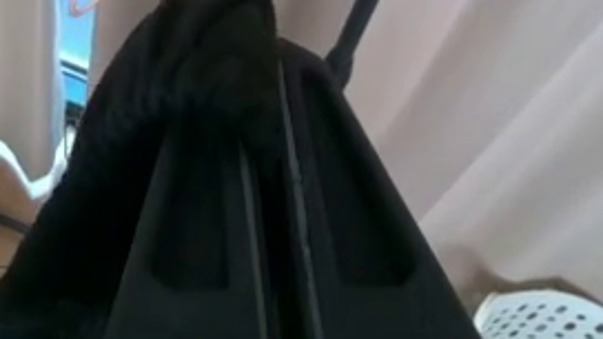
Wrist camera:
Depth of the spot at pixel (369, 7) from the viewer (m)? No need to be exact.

0.63

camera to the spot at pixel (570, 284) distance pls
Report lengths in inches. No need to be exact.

50

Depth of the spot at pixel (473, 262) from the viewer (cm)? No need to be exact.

130

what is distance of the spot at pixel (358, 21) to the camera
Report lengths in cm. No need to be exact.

65

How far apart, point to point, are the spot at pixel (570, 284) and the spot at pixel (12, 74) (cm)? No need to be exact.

101

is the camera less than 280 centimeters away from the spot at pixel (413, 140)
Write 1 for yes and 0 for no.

1

